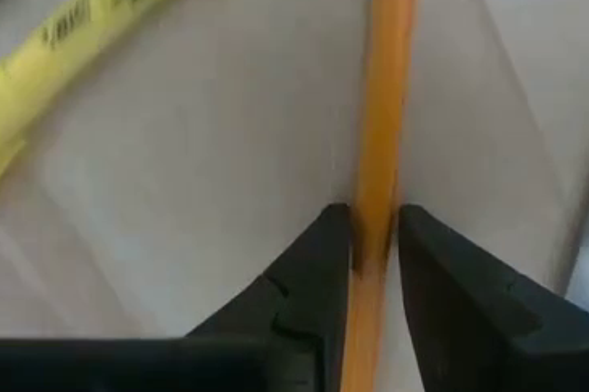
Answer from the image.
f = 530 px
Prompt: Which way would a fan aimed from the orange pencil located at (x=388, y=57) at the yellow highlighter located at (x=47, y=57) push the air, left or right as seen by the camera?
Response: left

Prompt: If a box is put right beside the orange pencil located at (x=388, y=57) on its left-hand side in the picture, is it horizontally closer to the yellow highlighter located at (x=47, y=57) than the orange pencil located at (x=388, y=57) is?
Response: yes

